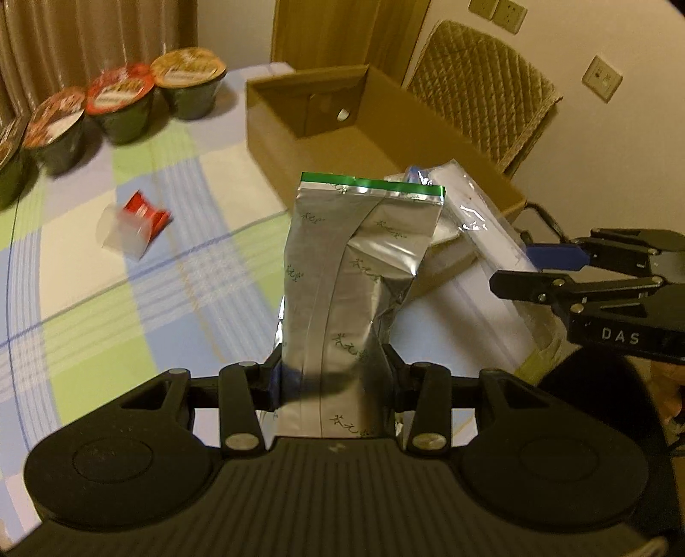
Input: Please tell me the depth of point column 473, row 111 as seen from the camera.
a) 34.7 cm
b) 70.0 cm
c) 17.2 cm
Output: b)
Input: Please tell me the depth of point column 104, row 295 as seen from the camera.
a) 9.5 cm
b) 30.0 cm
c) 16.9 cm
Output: b)
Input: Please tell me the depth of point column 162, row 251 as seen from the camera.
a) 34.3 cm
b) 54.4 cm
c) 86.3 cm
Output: a)
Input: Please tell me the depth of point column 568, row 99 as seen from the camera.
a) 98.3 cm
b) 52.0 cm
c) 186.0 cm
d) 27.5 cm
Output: b)
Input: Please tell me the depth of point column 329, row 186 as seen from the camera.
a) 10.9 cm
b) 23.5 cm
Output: a)
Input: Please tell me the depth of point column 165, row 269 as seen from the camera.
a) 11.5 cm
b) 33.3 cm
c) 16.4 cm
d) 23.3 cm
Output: b)
